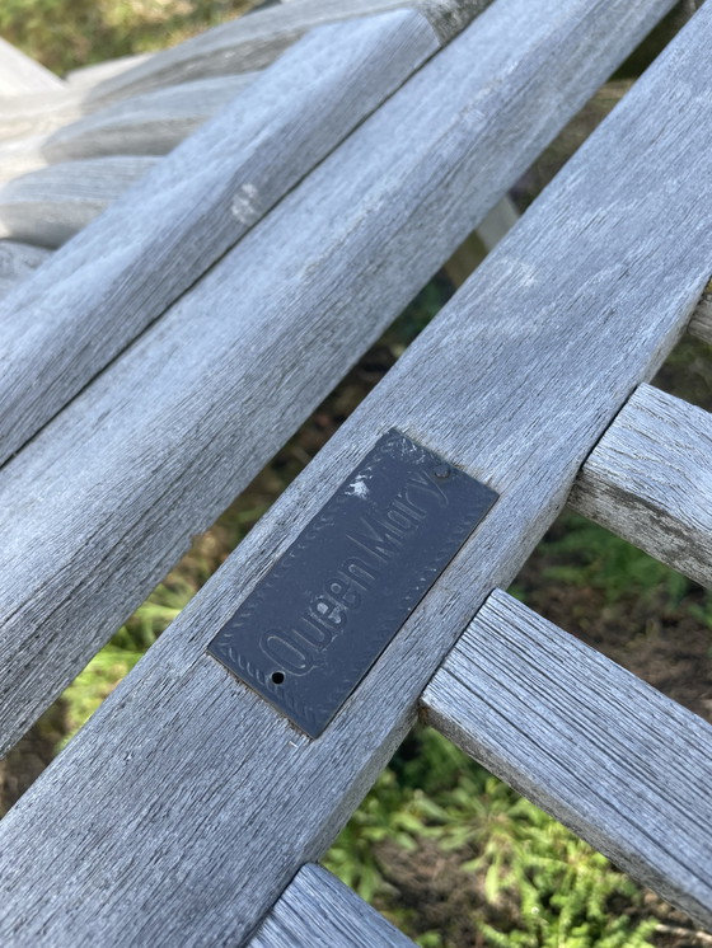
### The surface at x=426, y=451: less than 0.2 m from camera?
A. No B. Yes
A. No

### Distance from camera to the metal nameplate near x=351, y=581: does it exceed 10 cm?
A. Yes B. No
A. Yes

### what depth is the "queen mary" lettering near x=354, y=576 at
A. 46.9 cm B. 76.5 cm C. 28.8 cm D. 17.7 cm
C. 28.8 cm

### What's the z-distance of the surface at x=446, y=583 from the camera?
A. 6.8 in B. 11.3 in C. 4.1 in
B. 11.3 in

